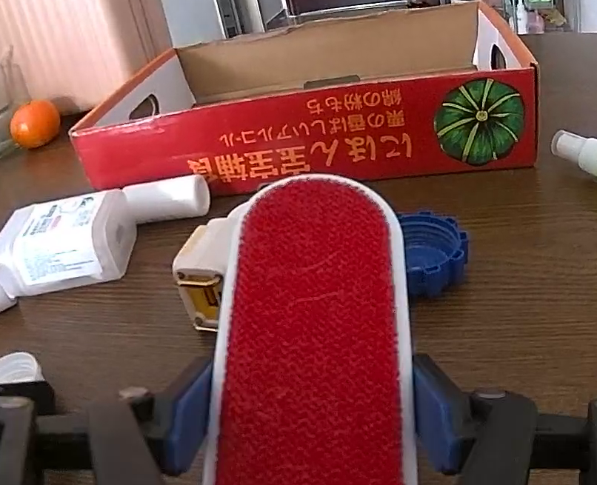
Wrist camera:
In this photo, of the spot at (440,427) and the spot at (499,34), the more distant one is the spot at (499,34).
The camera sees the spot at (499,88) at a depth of 31.5 cm.
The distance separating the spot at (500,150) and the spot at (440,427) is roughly 28.0 cm.
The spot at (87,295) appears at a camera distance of 32.8 cm.
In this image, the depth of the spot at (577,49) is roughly 53.8 cm.
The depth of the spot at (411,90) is 32.5 cm.
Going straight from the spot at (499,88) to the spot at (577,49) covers 31.8 cm.
